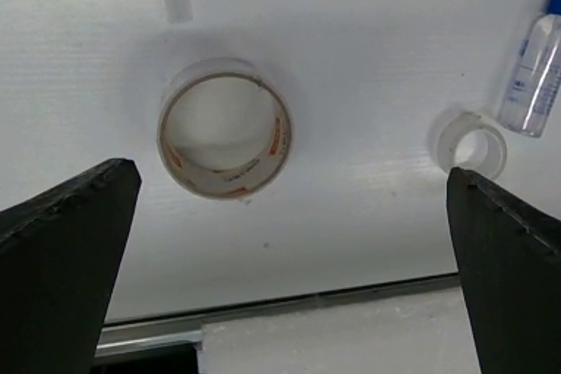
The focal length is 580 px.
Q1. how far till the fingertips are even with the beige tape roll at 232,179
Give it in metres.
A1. 0.131 m.

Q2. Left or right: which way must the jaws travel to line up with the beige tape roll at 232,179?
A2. Left.

